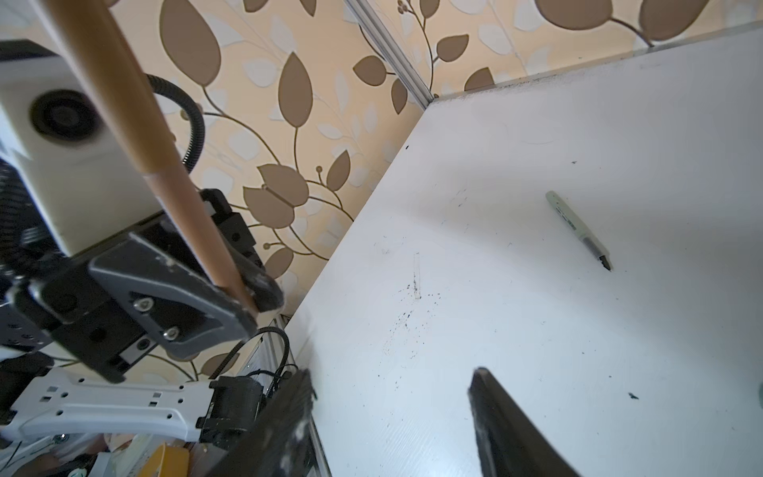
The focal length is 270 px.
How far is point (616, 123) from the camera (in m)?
0.35
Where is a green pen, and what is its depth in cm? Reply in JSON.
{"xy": [570, 217], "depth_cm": 32.7}
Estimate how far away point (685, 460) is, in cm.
18.9
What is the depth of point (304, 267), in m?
0.79
